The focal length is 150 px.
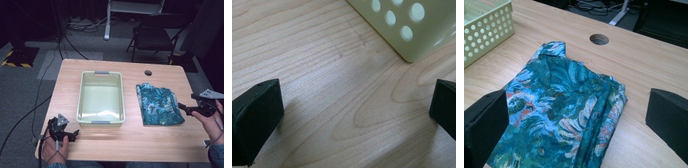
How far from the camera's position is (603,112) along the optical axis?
0.230 metres

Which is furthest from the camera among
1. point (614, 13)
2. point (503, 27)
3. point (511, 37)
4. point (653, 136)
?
point (614, 13)

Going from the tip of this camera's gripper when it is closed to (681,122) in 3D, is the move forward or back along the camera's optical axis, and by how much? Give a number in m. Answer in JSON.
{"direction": "back", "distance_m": 0.041}

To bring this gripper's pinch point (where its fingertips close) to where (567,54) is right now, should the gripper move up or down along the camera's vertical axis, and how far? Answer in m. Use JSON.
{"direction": "up", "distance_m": 0.076}

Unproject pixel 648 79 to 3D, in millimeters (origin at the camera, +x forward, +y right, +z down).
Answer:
(326, 147, -9)

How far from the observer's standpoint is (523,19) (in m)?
0.436

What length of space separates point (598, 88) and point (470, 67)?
0.267 metres

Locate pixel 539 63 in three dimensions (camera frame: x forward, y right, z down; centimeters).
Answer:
(28.3, -7.0, -3.9)

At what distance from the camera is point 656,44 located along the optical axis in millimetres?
407

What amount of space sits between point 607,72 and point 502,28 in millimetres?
261

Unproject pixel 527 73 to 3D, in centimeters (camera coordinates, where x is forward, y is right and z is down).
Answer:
(26.9, -8.8, -1.8)

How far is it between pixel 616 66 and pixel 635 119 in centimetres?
12.6

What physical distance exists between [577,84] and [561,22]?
10.30 inches

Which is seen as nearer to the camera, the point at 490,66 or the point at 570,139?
the point at 570,139

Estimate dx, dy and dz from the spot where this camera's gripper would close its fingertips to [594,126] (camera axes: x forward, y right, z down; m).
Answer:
(0.096, 0.027, 0.051)

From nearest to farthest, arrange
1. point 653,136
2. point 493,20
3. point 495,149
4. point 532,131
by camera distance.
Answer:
point 495,149 < point 532,131 < point 653,136 < point 493,20

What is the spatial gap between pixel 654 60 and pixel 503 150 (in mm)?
356

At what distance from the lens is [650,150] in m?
0.234

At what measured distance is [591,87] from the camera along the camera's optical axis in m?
0.251

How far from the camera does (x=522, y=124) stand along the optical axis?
22.6cm

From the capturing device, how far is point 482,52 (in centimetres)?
31.7

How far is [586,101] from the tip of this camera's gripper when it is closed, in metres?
0.127

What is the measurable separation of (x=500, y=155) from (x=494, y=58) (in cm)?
21.8

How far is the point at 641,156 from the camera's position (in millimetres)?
226

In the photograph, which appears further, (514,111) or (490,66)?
(490,66)

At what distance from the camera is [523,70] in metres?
0.274

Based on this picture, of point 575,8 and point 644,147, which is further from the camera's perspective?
point 575,8
